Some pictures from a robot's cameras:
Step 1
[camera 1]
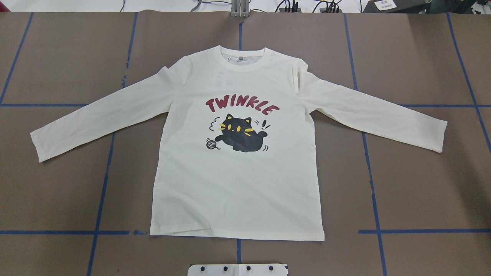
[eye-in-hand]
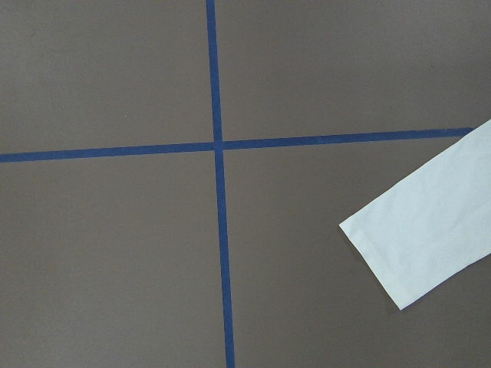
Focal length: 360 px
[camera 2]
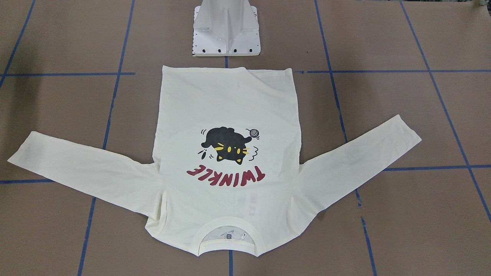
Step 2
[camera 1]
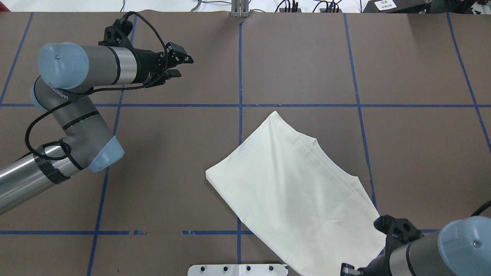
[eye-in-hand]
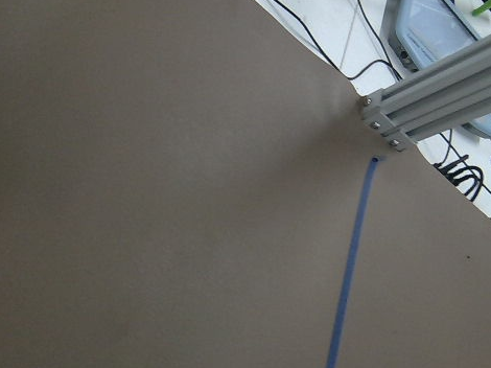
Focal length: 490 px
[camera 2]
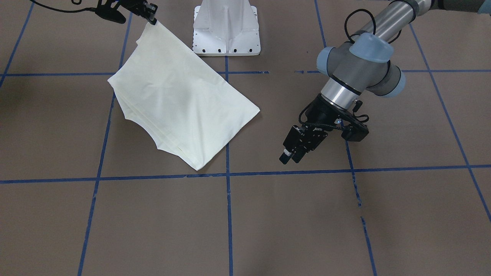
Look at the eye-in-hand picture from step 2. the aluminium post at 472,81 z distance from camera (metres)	0.420
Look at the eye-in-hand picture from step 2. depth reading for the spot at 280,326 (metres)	0.362
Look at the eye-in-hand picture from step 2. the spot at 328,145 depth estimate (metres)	0.458
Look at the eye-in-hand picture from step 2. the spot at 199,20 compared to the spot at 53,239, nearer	spot at 53,239
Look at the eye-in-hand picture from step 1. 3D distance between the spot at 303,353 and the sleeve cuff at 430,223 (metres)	0.211
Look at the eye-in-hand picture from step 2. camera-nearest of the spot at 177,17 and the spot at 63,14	spot at 63,14
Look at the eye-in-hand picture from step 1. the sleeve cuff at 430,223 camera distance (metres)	0.413
